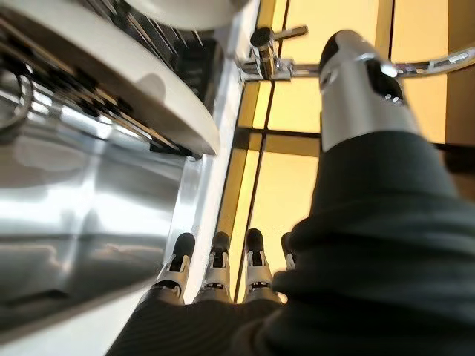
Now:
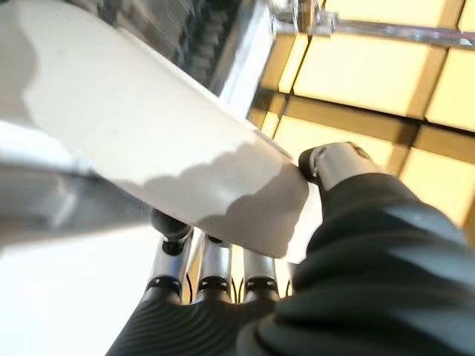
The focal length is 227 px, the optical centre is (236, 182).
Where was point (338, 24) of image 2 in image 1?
[294, 68]
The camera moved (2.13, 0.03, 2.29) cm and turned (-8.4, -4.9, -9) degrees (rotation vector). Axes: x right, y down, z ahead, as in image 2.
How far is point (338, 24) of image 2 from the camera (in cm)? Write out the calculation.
Same point in image 1: (294, 68)
Lens distortion: small
Without the rotation = (294, 68) rotated by (8.4, 4.9, 9) degrees = (344, 32)
Parallax in y = 32 - 24 = 8 px, too small to triangulate
Depth by eye: about 40.5 cm
